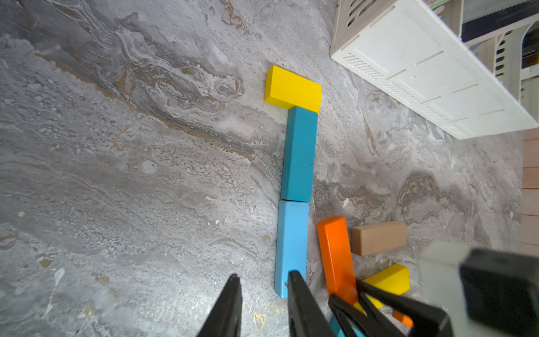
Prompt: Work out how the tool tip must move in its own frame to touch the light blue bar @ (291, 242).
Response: 1.0 inches right, then 2.0 inches down, then 2.9 inches forward

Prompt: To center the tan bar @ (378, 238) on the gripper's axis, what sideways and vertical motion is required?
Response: 5.6 inches right, then 3.4 inches down

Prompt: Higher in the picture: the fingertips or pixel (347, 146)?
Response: Pixel (347, 146)

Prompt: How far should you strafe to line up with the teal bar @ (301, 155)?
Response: 1.4 inches right

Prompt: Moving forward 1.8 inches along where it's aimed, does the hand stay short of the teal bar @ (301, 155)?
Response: Yes

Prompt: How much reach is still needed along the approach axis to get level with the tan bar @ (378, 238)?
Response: Approximately 4.4 inches

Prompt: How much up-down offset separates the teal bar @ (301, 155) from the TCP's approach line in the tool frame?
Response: 0.7 inches up

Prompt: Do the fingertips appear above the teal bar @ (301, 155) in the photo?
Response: No

